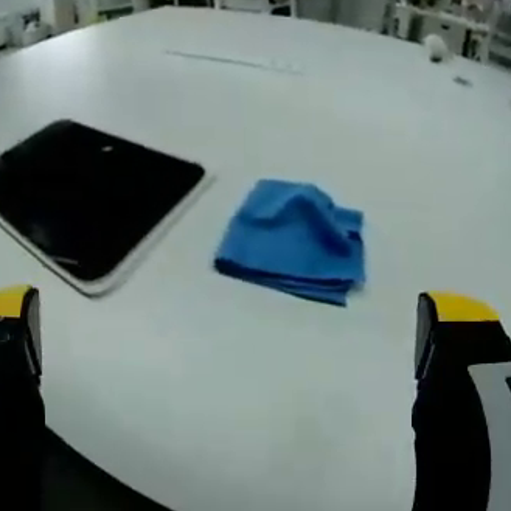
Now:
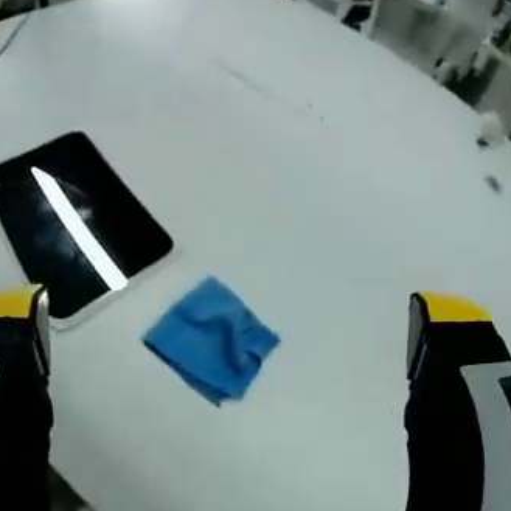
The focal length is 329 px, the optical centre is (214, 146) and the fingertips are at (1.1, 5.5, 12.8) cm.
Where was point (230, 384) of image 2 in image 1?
[343, 269]
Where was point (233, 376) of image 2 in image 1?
[342, 259]
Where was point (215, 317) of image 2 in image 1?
[287, 204]
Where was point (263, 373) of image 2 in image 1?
[369, 252]
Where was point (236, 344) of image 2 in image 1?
[328, 218]
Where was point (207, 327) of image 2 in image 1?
[283, 219]
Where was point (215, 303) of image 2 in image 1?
[279, 194]
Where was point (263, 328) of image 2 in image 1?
[341, 207]
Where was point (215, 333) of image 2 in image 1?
[295, 220]
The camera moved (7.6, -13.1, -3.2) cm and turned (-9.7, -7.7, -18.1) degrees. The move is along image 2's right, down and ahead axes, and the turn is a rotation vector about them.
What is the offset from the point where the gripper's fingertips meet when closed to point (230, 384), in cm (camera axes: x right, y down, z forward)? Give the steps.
In image 1: (343, 269)
Lens distortion: too large to triangulate
Estimated depth ≈ 23.7 cm
Right of the camera ≈ 1.5 cm
Down from the camera ≈ 21.2 cm
Offset = (right, down, depth) - fingertips = (1.5, 21.2, 23.7) - (1.1, 5.5, 12.8) = (0.4, 15.7, 10.9) cm
Between the fingers? no
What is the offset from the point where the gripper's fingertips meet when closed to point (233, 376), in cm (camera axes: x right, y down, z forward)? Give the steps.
In image 1: (342, 259)
Lens distortion: too large to triangulate
Estimated depth ≈ 24.2 cm
Right of the camera ≈ 1.8 cm
Down from the camera ≈ 20.7 cm
Offset = (right, down, depth) - fingertips = (1.8, 20.7, 24.2) - (1.1, 5.5, 12.8) = (0.7, 15.2, 11.4) cm
Between the fingers? no
